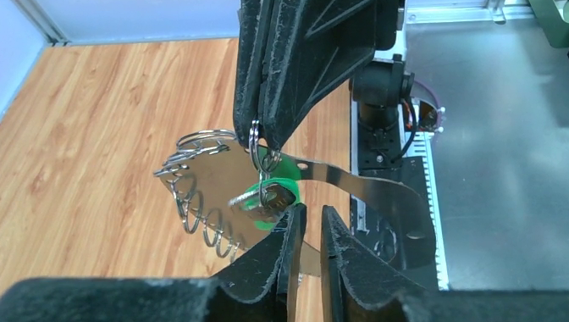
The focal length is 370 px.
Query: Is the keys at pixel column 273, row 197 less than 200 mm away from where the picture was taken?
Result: yes
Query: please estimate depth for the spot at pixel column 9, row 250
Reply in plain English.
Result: Roughly 612 mm.
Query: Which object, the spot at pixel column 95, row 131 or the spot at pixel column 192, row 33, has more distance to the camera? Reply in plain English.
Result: The spot at pixel column 192, row 33 is the farther one.
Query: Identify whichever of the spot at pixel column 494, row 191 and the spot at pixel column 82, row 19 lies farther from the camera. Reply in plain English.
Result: Probably the spot at pixel column 82, row 19.
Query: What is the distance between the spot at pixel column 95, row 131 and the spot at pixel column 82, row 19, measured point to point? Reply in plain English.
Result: That's roughly 346 mm.
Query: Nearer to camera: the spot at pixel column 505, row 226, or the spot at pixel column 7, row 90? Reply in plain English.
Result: The spot at pixel column 505, row 226.
